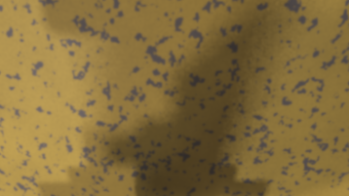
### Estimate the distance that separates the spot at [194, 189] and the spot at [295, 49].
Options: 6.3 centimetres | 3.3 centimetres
6.3 centimetres

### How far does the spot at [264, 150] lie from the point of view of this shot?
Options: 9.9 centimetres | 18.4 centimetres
9.9 centimetres

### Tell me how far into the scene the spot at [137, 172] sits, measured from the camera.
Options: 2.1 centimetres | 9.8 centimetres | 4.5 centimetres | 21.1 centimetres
9.8 centimetres

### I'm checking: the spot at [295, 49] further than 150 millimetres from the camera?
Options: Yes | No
No

